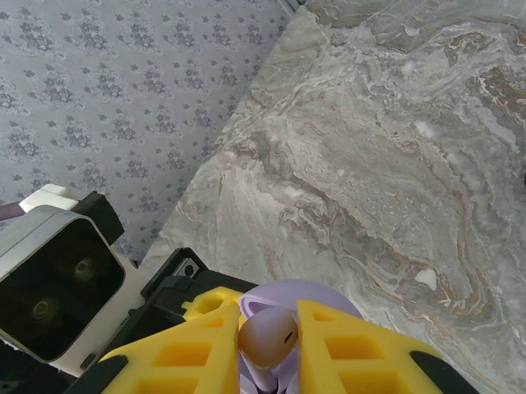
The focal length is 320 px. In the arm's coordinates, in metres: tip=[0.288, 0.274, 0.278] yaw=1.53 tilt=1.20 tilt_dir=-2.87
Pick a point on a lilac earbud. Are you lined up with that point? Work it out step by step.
Lilac earbud: at (269, 332)
Where the gripper would land if lowered straight down: (267, 318)
Error right in the picture: about 0.006 m
Error up in the picture: about -0.006 m
Picture right, in the arm's axes = (cos(yaw), sin(yaw)) = (cos(1.53), sin(1.53)) = (0.041, 0.999)
Picture up, in the arm's axes = (-sin(yaw), cos(yaw)) = (-0.999, 0.041)
Move = error right * picture right + error up * picture up = 0.006 * (0.041, 0.999) + (-0.006) * (-0.999, 0.041) = (0.006, 0.006) m
Target = tip + move = (0.288, 0.274) + (0.006, 0.006) = (0.294, 0.280) m
Distance to move = sqrt(0.006^2 + 0.006^2) = 0.008 m
Lined up (within 0.02 m)? 0.008 < 0.02, so yes
